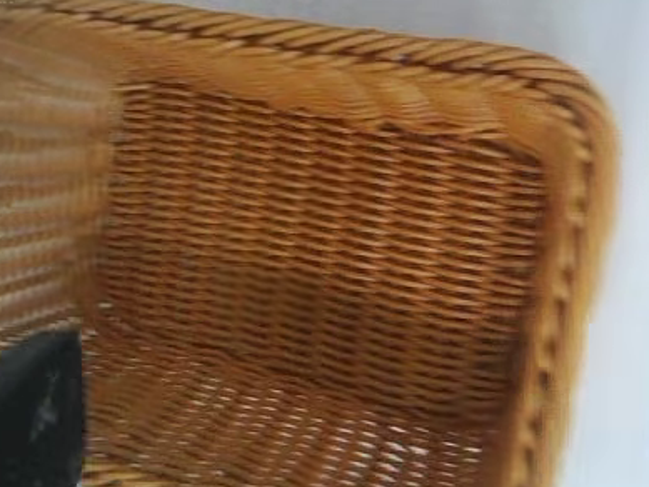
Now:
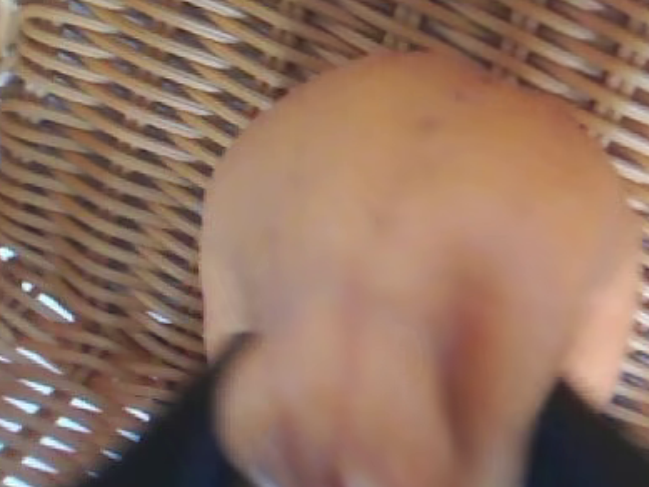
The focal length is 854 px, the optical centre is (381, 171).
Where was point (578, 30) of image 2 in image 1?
[305, 148]
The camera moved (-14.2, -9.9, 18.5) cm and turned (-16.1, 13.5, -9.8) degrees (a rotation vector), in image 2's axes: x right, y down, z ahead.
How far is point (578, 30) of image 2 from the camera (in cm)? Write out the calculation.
Match in image 1: (305, 148)
Lens distortion: small
With the camera's turn undone = (305, 148) rotated by (16.1, -13.5, 9.8) degrees = (111, -141)
Disparity in x = 111 - 578 = -467 px
Pixels from centre = 111 - 381 = -270 px
Depth = (focal length * move right - pixels from centre * move ahead) / disparity = (854 * (-14.2) - (-270) * 18.5) / (-467) = (-12126.8 - (-4995)) / (-467) = -7131.8 / (-467) = 15.3 cm
